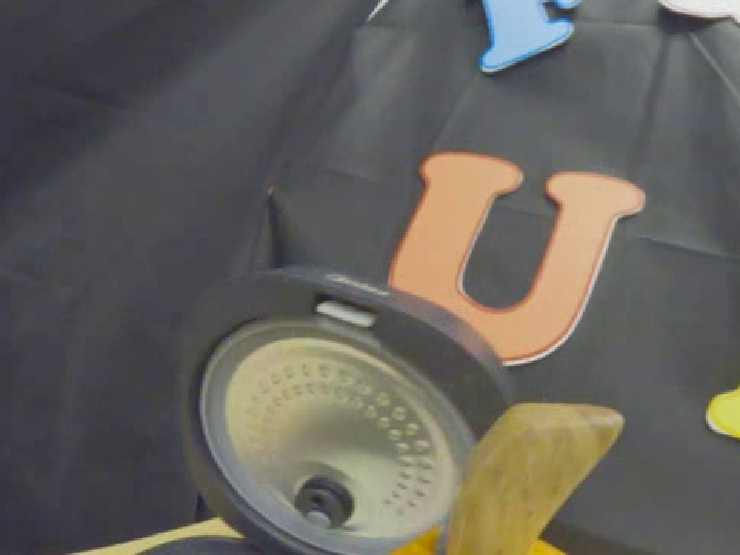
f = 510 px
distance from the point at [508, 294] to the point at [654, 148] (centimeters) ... 29.7
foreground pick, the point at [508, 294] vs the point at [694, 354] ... point at [694, 354]
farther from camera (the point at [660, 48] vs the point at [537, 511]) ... point at [660, 48]
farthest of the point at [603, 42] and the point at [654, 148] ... point at [603, 42]
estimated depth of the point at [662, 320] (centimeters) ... 49.6
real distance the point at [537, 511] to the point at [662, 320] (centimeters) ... 49.3
